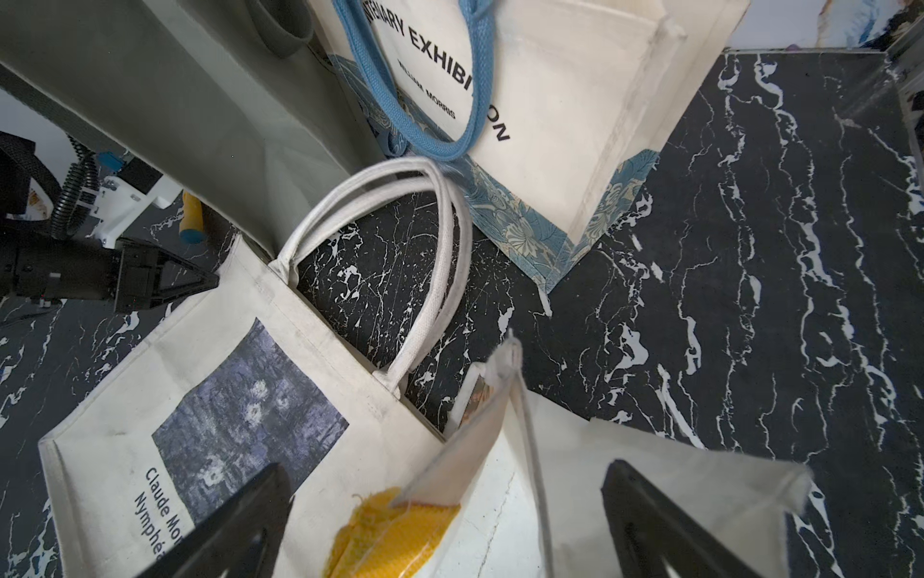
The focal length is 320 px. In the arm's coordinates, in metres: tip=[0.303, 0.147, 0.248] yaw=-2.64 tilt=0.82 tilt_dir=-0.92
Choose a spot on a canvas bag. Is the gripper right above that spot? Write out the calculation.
Canvas bag: at (242, 388)
Spot straight below the gripper: (490, 436)
Error right in the picture ≈ -0.266 m
Error up in the picture ≈ 0.042 m
Picture right, in the arm's axes = (cos(yaw), sin(yaw)) = (cos(-2.64), sin(-2.64)) = (-0.877, -0.481)
Picture up, in the arm's axes = (-sin(yaw), cos(yaw)) = (0.481, -0.877)
Move = error right × picture right + error up × picture up = -0.266 × (-0.877, -0.481) + 0.042 × (0.481, -0.877) = (0.253, 0.091) m
Target = tip + move = (0.303, 0.147) + (0.253, 0.091) = (0.556, 0.238) m
Length of the move = √(0.253² + 0.091²) = 0.269 m
Lined up (within 0.02 m)? 0.269 ≥ 0.02, so no
